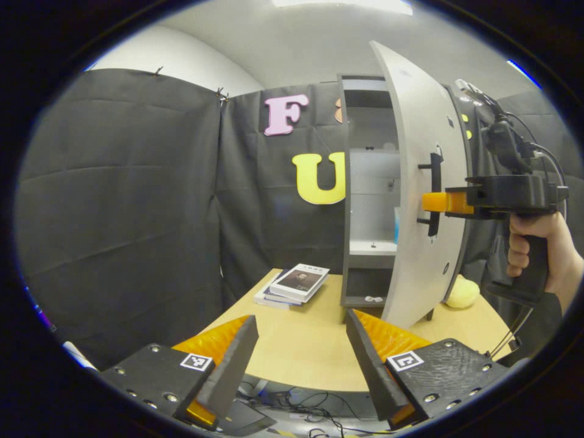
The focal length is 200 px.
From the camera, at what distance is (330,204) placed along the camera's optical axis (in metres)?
1.073

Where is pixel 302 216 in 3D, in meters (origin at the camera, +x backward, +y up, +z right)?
(-1.125, 0.014, 0.062)

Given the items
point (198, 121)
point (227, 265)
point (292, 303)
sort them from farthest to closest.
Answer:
point (227, 265) > point (198, 121) > point (292, 303)

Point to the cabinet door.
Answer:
[418,182]

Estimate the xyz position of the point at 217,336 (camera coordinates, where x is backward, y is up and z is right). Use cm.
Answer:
(-10.2, -9.0, -5.2)

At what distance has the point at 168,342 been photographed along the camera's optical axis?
74.2 centimetres

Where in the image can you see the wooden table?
(302, 347)

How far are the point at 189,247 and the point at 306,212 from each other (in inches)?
27.89

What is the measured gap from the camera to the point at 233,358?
8.3 centimetres

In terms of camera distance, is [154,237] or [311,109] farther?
[311,109]

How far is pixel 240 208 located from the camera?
1152mm

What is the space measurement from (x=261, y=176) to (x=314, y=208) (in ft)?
1.285

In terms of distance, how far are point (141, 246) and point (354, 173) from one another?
1.077 metres

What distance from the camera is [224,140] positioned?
1.120 metres

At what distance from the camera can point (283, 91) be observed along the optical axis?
42.15 inches

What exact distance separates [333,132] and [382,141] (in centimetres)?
38.5

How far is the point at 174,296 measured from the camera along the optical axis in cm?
85.4

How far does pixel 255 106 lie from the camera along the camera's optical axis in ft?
3.595

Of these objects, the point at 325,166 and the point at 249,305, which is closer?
the point at 249,305
